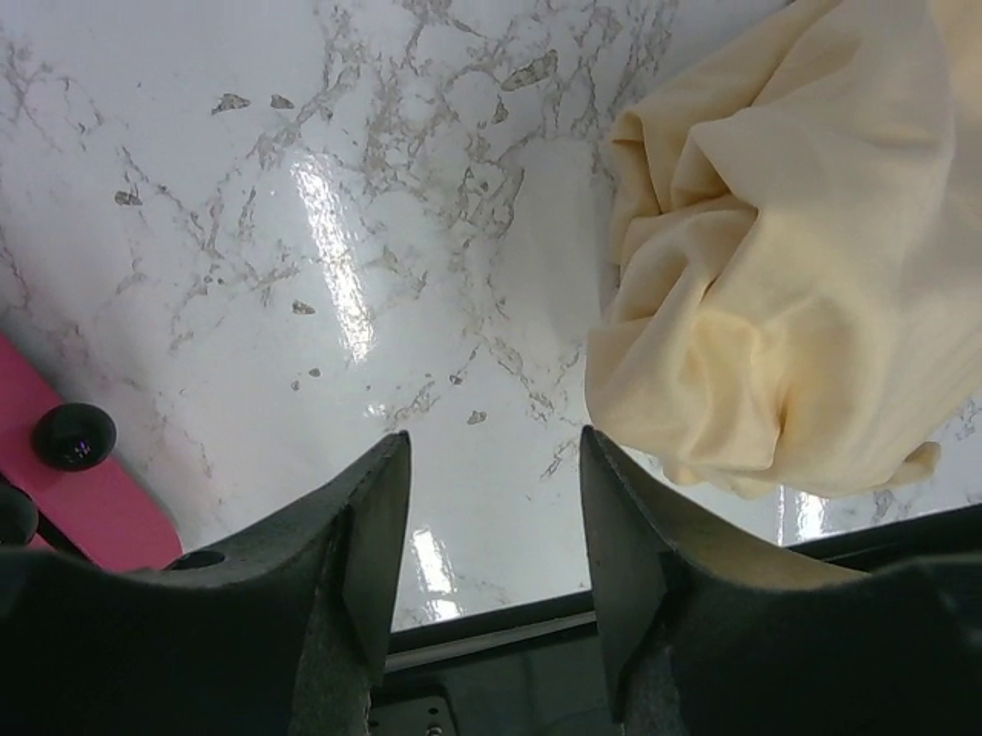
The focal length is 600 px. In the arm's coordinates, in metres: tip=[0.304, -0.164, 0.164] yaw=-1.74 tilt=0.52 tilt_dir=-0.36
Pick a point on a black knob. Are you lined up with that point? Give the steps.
Black knob: pixel (72, 437)
Going straight down, the gripper lands at: (462, 294)
Error right in the picture ≈ -0.172 m
Error up in the picture ≈ -0.049 m
Picture right, in the arm's axes = (cos(yaw), sin(yaw)) = (cos(-1.74), sin(-1.74)) = (-0.168, -0.986)
Picture up, in the arm's axes = (-sin(yaw), cos(yaw)) = (0.986, -0.168)
Move = error right × picture right + error up × picture up = -0.172 × (-0.168, -0.986) + (-0.049) × (0.986, -0.168) = (-0.019, 0.178) m
New position = tip + move = (0.304, -0.164) + (-0.019, 0.178) = (0.285, 0.014) m
Length of the move = √((-0.019)² + 0.178²) = 0.179 m
Lined up (within 0.02 m)? 0.179 ≥ 0.02, so no
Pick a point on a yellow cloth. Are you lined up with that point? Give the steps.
Yellow cloth: pixel (789, 338)
Going straight down, the gripper lands at: (462, 294)
Error right in the picture ≈ 0.103 m
Error up in the picture ≈ 0.008 m (measured parallel to the ground, though from here the point appears below the landing spot)
Picture right, in the arm's axes = (cos(yaw), sin(yaw)) = (cos(-1.74), sin(-1.74)) = (-0.168, -0.986)
Picture up, in the arm's axes = (-sin(yaw), cos(yaw)) = (0.986, -0.168)
Move = error right × picture right + error up × picture up = 0.103 × (-0.168, -0.986) + 0.008 × (0.986, -0.168) = (-0.009, -0.103) m
New position = tip + move = (0.304, -0.164) + (-0.009, -0.103) = (0.295, -0.267) m
Length of the move = √((-0.009)² + (-0.103)²) = 0.103 m
Lined up (within 0.02 m)? 0.103 ≥ 0.02, so no
